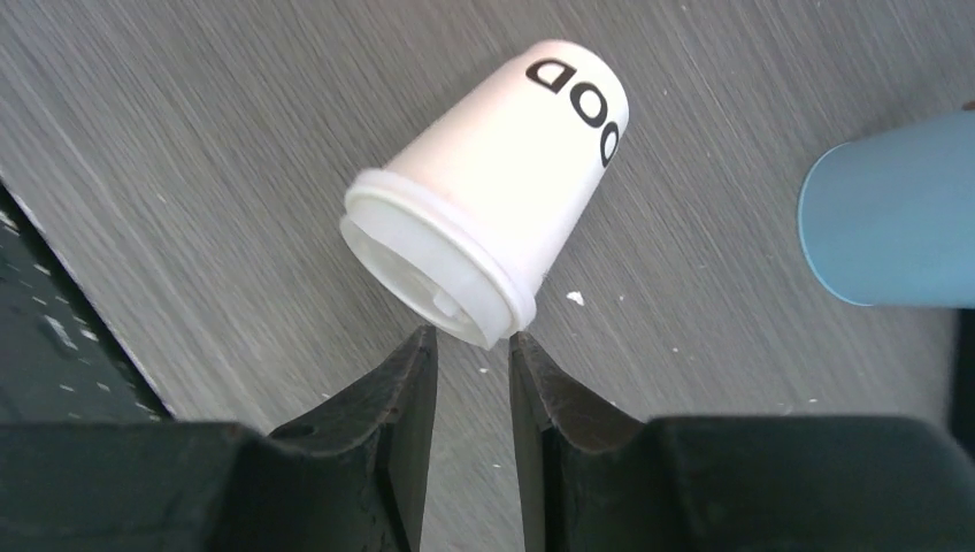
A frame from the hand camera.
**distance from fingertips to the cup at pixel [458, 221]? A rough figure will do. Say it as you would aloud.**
Forty-one millimetres.

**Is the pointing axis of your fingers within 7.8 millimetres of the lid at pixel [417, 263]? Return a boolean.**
False

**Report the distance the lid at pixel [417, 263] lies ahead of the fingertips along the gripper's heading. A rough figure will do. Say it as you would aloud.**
Thirty millimetres.

